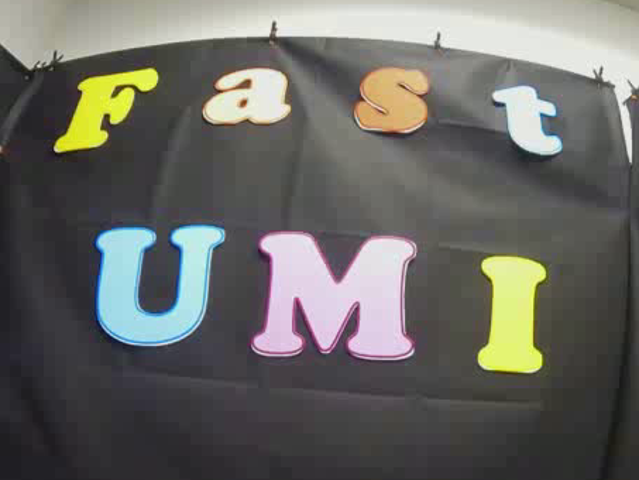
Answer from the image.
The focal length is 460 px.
Estimate the true distance between the spot at pixel (432, 432) and the spot at (354, 459). Answer in m.
=> 0.182 m
Find the distance between the spot at pixel (591, 30) and the camera. Answer in m.
=> 1.325 m
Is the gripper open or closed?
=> The gripper isn't visible in this photo, so it's not possible to tell.
Pick the nearer of the spot at pixel (612, 204) and the spot at (354, 459).
=> The spot at (354, 459)
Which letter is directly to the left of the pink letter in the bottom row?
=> The blue U
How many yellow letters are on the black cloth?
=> Two
what is distance of the spot at pixel (443, 336) to the camera
Answer in m.
=> 0.937 m
